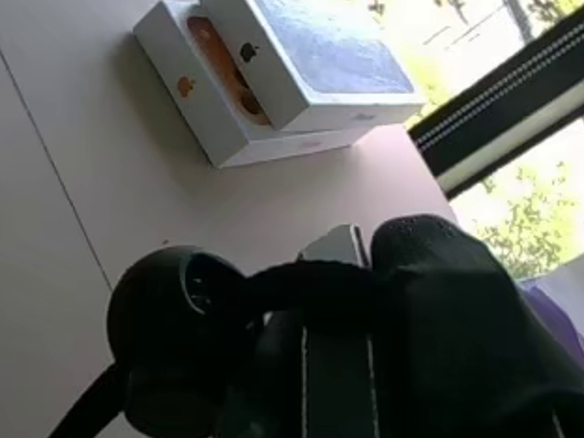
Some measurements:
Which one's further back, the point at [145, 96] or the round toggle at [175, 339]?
point at [145, 96]
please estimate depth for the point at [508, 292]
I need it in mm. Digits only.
73
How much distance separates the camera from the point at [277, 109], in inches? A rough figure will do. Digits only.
16
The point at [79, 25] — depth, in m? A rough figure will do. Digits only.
0.38
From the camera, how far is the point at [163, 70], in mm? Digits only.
406
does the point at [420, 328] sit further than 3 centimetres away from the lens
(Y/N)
Y
